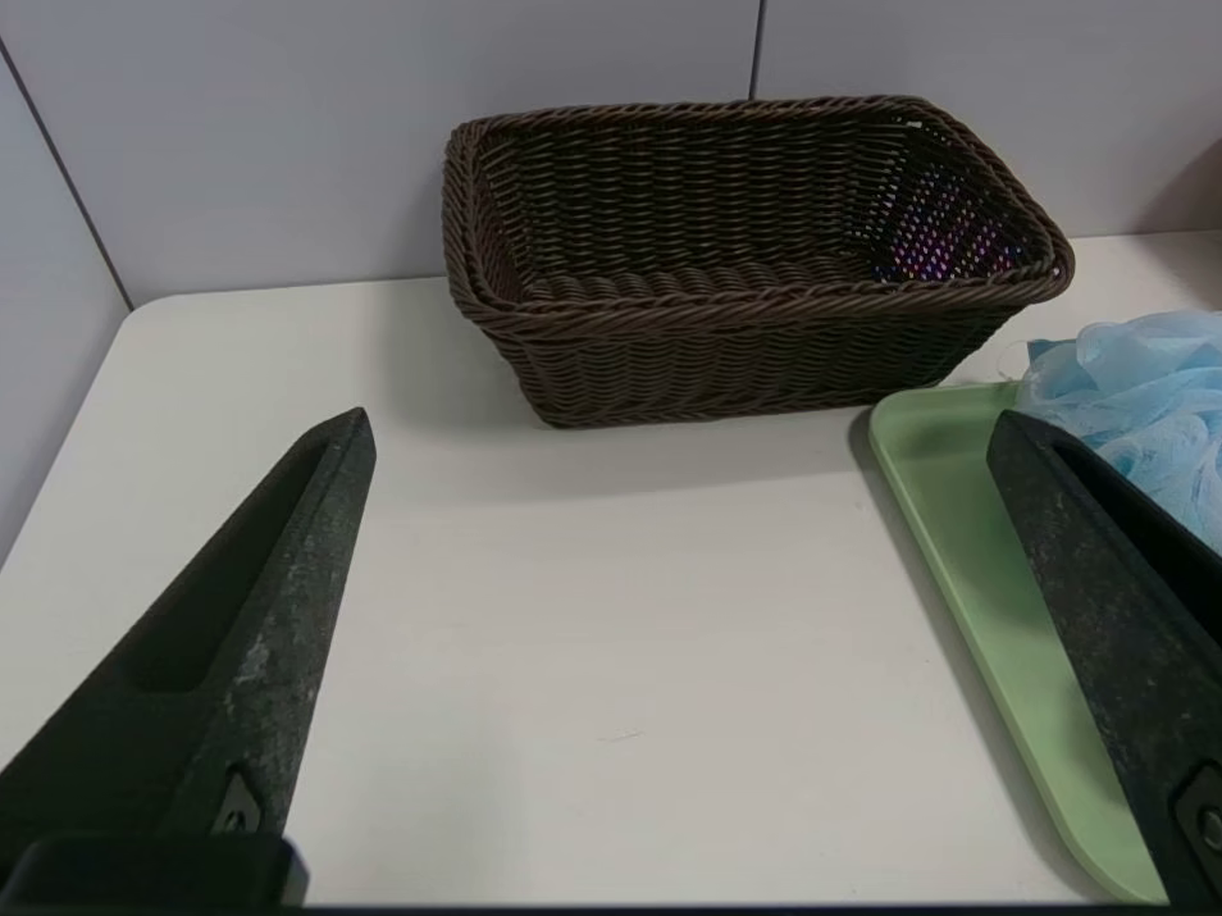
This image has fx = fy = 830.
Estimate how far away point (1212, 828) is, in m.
0.07
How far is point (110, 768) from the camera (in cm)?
6.5
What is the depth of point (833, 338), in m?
0.39
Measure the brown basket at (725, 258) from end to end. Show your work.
Real size ≈ 29.3 cm
Edges: (449, 275), (1062, 236)
Apparent size = √((1062 − 449)² + (275 − 236)²) = 614 px
